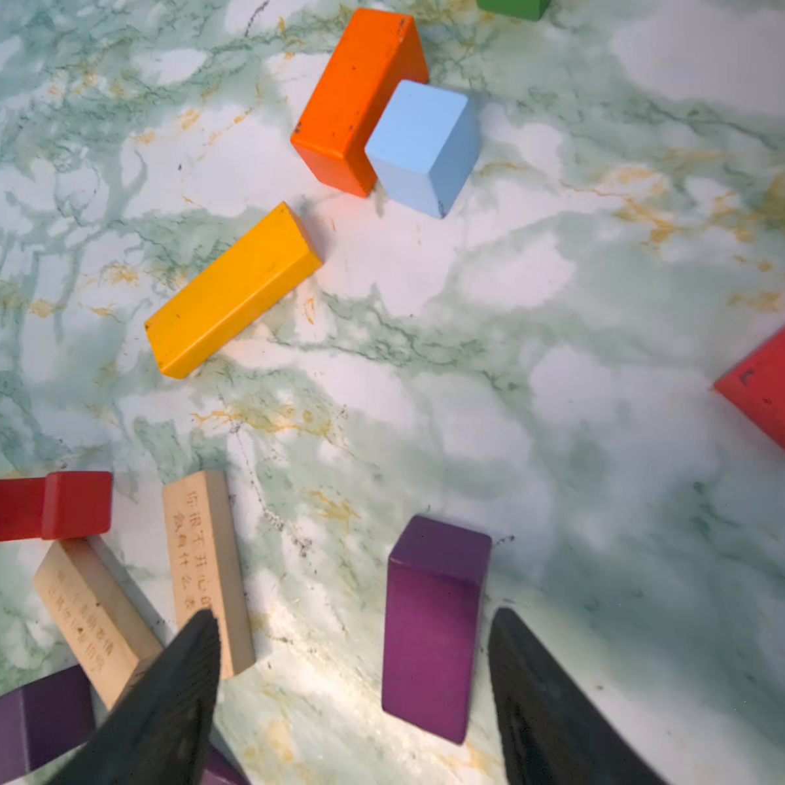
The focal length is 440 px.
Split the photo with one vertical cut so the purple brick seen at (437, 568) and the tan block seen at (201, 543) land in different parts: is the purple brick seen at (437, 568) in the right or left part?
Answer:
Right
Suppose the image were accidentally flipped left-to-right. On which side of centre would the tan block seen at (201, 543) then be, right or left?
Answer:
Right
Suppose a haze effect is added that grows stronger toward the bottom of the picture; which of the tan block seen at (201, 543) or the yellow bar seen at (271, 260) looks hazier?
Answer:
The tan block
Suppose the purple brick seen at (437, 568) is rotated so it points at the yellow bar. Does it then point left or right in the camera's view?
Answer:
Left
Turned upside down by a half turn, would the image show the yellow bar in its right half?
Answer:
Yes
